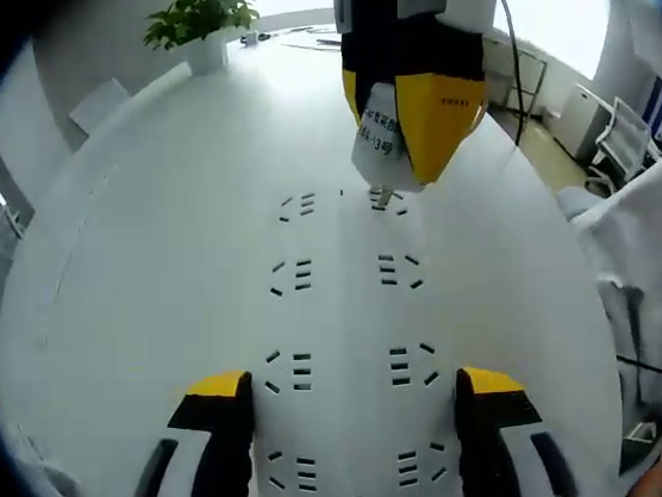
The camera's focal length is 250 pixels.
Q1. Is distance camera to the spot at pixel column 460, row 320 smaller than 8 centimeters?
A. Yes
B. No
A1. B

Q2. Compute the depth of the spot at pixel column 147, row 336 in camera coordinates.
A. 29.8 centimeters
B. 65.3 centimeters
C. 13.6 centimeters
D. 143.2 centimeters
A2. C

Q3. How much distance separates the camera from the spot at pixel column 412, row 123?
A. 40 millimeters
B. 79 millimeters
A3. B

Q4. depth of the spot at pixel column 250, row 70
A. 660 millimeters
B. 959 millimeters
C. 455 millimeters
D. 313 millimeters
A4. C

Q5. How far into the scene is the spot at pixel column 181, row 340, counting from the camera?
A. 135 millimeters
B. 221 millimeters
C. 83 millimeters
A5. A

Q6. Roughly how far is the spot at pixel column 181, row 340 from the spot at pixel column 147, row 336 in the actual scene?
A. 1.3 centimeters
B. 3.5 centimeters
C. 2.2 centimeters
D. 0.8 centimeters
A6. B

